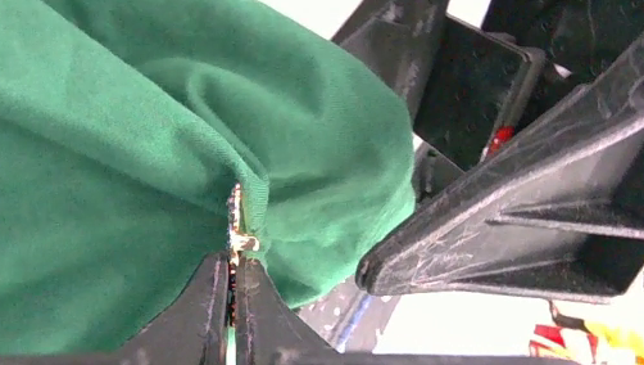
From where the picture was taken, the spot at pixel column 372, row 9 is about 206 mm away.
From where the picture was taken, the spot at pixel column 218, row 41 is about 191 mm away.
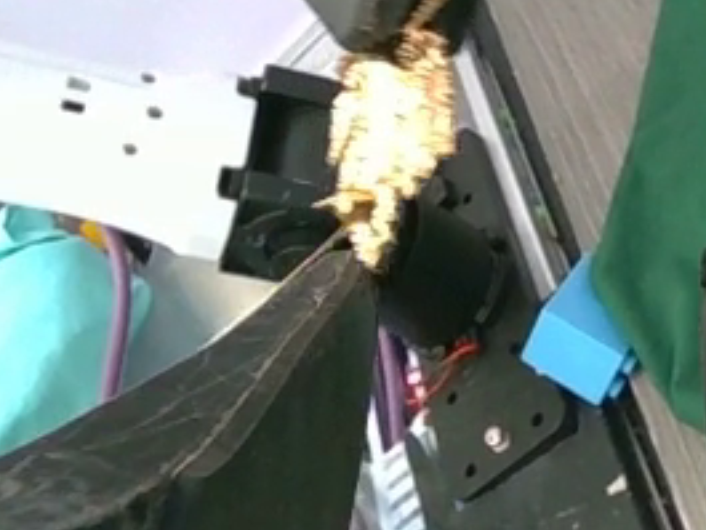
From where the picture was taken, the spot at pixel column 315, row 520 is about 119 mm away.
From where the picture was taken, the spot at pixel column 483, row 211 is about 577 mm away.
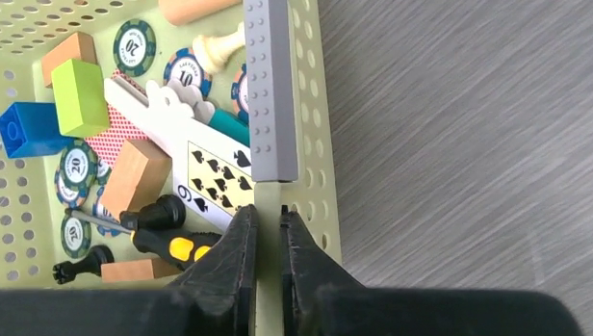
From where the picture was taken, the spot at pixel column 371, row 99 is about 239 mm away.
From where the picture was taken, the spot at pixel column 83, row 90 is about 271 mm away.
